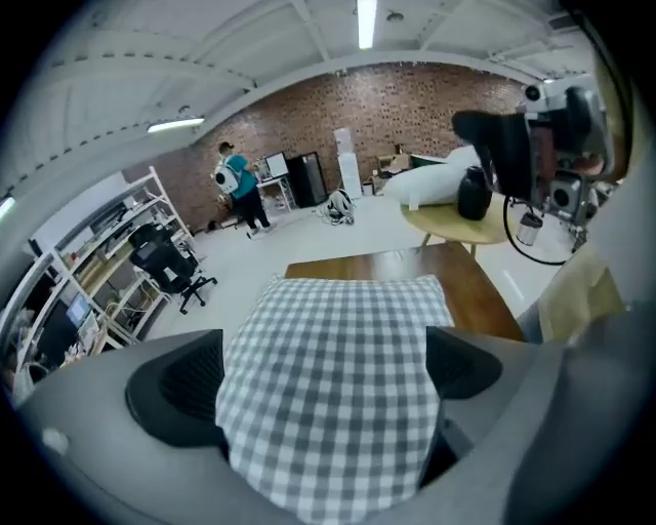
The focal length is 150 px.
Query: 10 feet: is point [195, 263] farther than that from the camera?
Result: nope
